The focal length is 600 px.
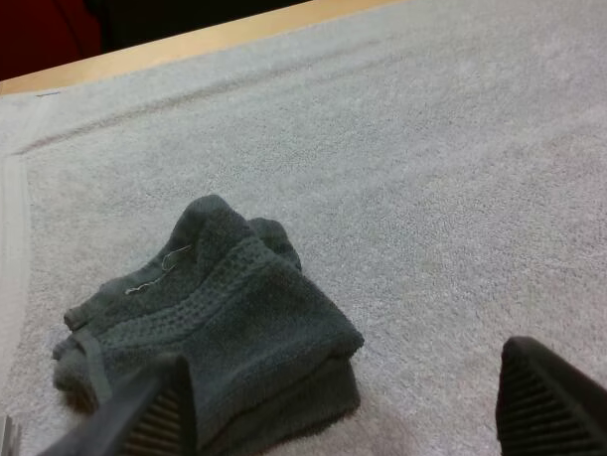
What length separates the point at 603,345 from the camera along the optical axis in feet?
1.11

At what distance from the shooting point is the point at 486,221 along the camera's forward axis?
0.42m

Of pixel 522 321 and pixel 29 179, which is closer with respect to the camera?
pixel 522 321

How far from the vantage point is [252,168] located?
1.644 feet

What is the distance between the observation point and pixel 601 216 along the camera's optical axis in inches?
15.93

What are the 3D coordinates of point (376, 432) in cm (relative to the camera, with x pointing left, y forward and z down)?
(-3.9, 32.6, 11.1)

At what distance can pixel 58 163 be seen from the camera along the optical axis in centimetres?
54.6

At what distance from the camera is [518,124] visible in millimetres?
484

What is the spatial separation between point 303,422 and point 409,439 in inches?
2.25

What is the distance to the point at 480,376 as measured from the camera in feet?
1.11

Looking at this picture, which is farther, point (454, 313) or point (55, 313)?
point (55, 313)

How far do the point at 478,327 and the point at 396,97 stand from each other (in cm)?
24.8

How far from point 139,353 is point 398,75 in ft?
1.16

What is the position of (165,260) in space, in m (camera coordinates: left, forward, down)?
(0.088, 0.389, 0.021)

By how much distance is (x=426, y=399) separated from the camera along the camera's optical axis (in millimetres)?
334

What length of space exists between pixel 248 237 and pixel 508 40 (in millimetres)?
350

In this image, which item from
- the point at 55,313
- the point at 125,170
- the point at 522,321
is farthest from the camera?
the point at 125,170

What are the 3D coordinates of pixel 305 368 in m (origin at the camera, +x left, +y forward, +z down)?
(-0.001, 0.314, 0.073)

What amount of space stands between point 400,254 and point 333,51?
0.28 metres

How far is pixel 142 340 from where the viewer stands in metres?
0.34

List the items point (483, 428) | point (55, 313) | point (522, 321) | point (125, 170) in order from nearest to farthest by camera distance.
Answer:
point (483, 428) → point (522, 321) → point (55, 313) → point (125, 170)

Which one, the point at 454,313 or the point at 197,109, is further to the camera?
the point at 197,109

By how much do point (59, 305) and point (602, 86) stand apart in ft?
1.50
